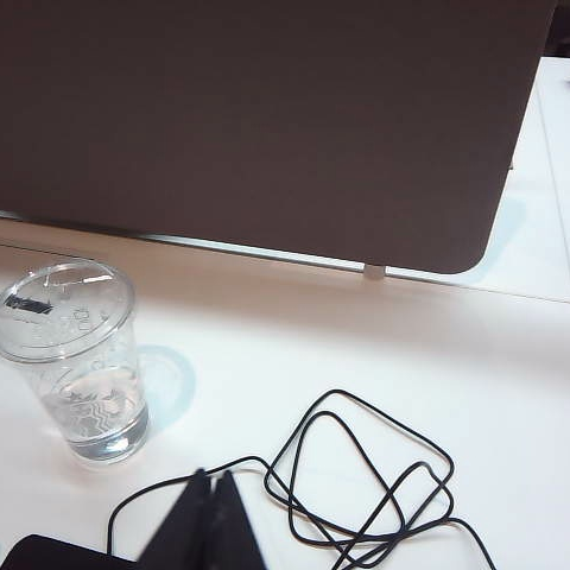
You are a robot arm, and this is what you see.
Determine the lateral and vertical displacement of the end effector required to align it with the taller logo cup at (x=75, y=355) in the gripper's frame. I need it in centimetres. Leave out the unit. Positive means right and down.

-11, 13

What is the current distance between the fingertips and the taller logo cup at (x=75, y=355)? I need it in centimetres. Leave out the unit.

26

